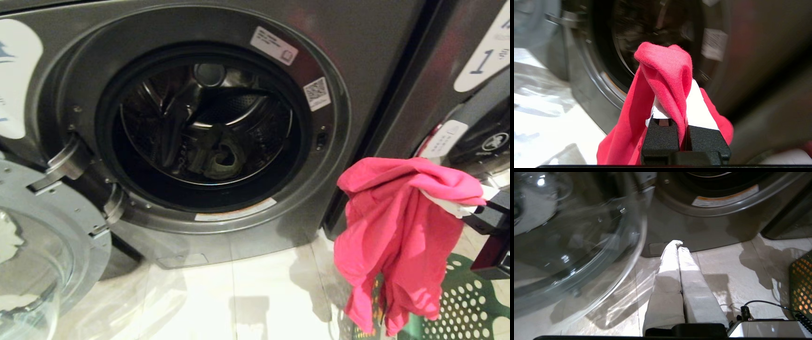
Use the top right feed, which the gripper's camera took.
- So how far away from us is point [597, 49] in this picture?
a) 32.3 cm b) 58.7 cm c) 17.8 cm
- b) 58.7 cm
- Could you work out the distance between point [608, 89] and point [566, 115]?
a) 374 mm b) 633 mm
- a) 374 mm
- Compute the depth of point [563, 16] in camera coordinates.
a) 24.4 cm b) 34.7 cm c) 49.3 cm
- c) 49.3 cm
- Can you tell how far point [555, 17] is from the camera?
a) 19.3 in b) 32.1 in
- a) 19.3 in
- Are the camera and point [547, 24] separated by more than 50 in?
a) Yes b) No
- b) No
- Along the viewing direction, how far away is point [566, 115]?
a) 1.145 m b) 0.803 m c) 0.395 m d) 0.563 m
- b) 0.803 m
